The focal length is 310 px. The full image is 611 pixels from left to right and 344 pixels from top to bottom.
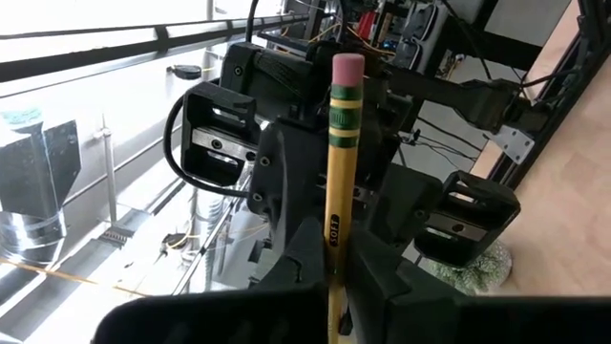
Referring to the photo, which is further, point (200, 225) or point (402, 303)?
point (200, 225)

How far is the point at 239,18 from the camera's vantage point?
3.28m

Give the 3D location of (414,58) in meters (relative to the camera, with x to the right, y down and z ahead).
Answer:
(0.363, -0.394, 1.045)

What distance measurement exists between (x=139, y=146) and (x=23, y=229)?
1830 mm

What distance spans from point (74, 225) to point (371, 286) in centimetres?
418.8

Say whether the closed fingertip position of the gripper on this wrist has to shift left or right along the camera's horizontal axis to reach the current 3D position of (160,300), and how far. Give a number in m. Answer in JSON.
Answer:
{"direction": "left", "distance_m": 0.027}

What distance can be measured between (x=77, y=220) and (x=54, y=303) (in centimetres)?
86.0

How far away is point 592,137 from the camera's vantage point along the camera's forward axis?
0.46m

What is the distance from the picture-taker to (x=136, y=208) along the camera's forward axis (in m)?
4.09

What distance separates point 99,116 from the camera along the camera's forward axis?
3.06 metres

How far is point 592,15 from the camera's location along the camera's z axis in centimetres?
46.3

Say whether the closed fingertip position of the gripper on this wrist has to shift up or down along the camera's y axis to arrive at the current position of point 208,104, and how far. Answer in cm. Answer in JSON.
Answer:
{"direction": "up", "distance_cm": 5.8}

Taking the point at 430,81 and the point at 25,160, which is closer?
the point at 430,81

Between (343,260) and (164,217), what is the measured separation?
15.854 ft

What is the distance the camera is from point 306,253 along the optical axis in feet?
0.25

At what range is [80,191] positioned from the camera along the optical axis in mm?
3257

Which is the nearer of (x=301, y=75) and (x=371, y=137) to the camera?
(x=371, y=137)

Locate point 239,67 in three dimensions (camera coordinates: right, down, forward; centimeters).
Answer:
(-5.1, -8.0, 22.8)

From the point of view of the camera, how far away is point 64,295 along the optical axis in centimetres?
299.5

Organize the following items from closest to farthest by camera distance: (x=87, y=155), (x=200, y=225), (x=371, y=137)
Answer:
1. (x=371, y=137)
2. (x=87, y=155)
3. (x=200, y=225)

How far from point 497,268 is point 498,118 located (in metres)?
0.26

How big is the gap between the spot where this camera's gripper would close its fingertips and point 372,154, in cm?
6.9

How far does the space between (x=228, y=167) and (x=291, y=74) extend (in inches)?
3.45

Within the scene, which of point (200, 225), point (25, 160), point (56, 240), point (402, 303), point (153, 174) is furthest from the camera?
point (200, 225)

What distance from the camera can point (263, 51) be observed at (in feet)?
0.76

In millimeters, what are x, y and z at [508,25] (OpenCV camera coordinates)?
(602, -449, 918)

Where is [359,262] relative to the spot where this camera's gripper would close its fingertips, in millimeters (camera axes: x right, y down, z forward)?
(3, 2, -33)
